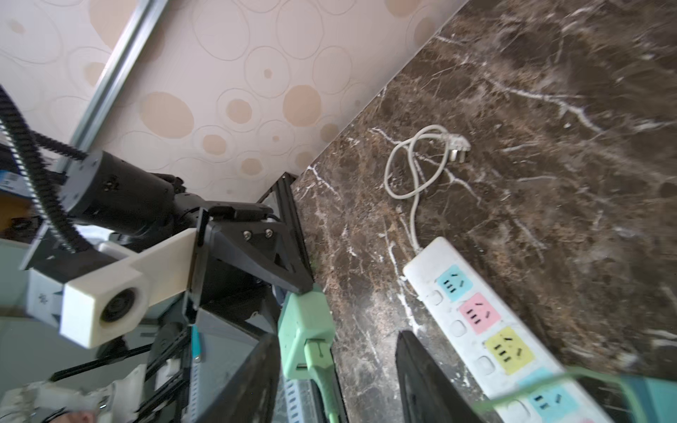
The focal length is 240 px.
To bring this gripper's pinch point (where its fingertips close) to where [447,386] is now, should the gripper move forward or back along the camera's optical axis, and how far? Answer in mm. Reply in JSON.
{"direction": "back", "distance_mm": 29}

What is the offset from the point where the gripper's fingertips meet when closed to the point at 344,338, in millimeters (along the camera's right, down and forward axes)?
(12, 163, 328)

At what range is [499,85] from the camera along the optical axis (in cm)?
40.5

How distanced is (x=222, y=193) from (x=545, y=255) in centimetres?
76.1

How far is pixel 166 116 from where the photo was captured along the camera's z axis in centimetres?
54.3

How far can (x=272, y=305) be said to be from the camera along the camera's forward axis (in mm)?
216

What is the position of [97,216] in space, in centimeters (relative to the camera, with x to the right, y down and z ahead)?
(-18.7, 0.4, 18.4)

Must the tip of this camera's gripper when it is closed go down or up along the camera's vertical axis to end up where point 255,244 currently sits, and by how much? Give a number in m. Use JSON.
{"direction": "up", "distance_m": 0.024}

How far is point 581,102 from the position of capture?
323 mm

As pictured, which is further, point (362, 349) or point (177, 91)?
point (177, 91)

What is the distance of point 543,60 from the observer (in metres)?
0.374

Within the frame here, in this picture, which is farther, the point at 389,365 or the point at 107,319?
the point at 389,365

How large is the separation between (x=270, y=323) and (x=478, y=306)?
9.83 inches

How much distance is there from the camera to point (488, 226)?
1.121ft

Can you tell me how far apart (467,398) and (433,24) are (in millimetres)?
718

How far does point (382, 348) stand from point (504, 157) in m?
0.334

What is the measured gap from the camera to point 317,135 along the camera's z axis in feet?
2.270

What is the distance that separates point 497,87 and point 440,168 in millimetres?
160

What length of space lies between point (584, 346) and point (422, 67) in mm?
524

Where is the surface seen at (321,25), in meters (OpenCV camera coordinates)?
(-0.034, -0.377, 0.517)

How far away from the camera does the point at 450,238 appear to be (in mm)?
369

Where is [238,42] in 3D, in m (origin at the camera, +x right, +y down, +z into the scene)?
(-0.206, -0.326, 0.491)

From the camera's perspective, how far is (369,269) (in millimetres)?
437

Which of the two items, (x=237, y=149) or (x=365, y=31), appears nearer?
(x=365, y=31)

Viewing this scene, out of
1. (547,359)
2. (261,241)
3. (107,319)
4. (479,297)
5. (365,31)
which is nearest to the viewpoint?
(107,319)

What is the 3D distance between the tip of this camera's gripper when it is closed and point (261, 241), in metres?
0.127

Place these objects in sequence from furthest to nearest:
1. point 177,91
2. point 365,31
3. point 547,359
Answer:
point 365,31
point 177,91
point 547,359
